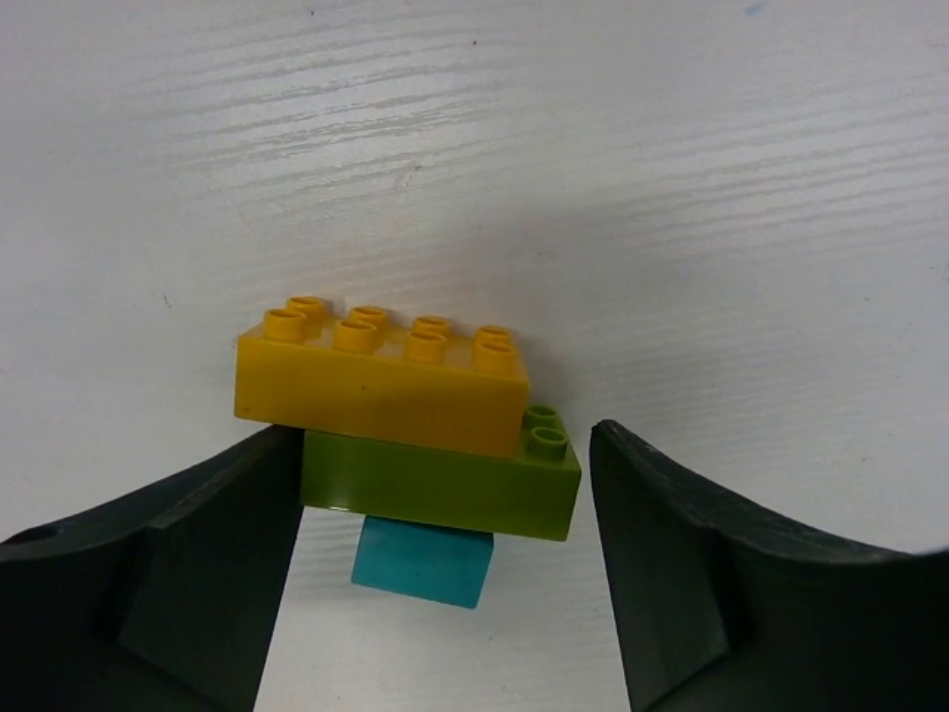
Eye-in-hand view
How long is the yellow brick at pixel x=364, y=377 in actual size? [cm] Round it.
6 cm
